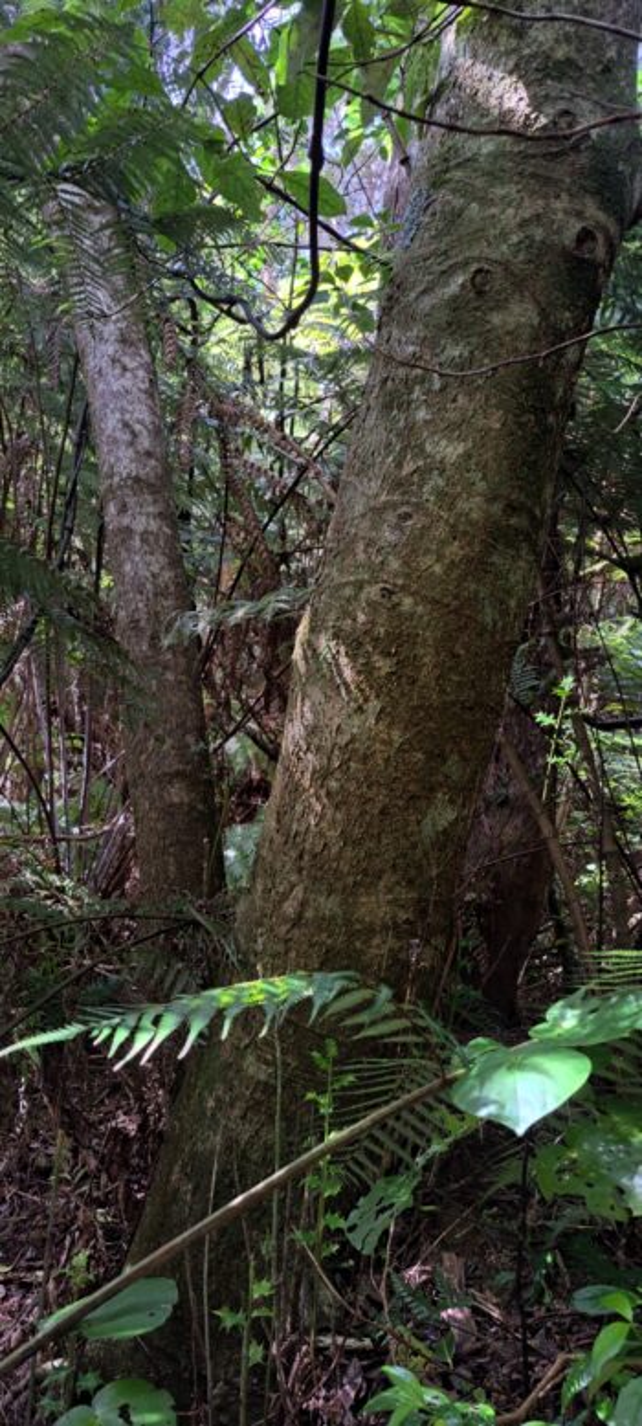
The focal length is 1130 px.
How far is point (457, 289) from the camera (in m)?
1.799
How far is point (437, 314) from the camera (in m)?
1.807
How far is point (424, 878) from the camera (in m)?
1.733
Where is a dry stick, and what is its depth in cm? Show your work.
Location: (553, 850)
Opposite edges: (503, 733), (593, 968)
Span in pixels = √((593 − 503)² + (968 − 733)²) = 252 px
Actual span ≈ 47.0 cm
Depth = focal length × actual span ÷ span in pixels = 1130 × 47.0 ÷ 252 = 210.8 cm
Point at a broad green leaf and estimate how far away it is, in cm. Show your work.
Location: (521, 1083)
Opposite edges: (453, 1102), (589, 1067)
Span in pixels = √((589 − 453)² + (1102 − 1067)²) = 140 px
Actual span ≈ 12.7 cm
Depth = focal length × actual span ÷ span in pixels = 1130 × 12.7 ÷ 140 = 102.5 cm
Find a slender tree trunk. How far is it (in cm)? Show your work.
Location: (145, 562)
Opposite edges: (85, 193), (195, 892)
Span in pixels = √((195 − 85)² + (892 − 193)²) = 708 px
Actual span ≈ 146.7 cm
Depth = focal length × actual span ÷ span in pixels = 1130 × 146.7 ÷ 708 = 234.1 cm
